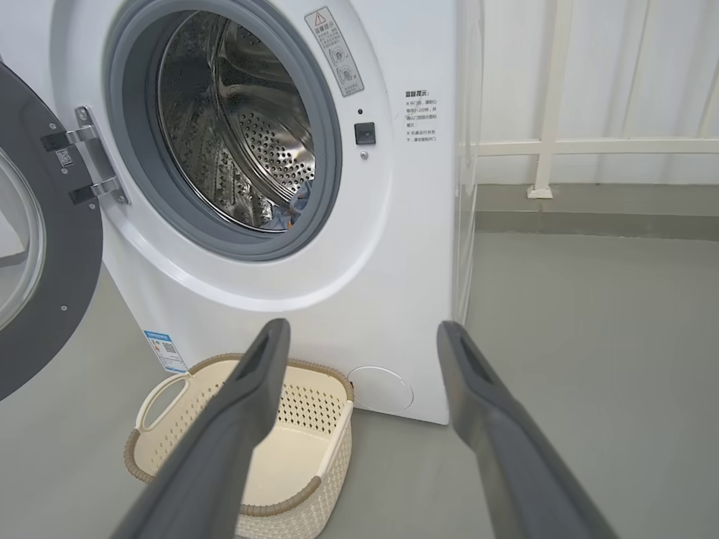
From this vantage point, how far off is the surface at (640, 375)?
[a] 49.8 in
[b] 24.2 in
b

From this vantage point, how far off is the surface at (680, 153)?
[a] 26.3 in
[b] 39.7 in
b

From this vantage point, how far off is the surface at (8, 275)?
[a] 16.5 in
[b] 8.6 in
a

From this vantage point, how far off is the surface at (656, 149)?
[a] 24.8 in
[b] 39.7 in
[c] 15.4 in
b

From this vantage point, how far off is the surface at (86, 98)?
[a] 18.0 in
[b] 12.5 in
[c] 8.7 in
a

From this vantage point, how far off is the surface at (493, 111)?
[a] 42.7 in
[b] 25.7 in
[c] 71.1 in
a

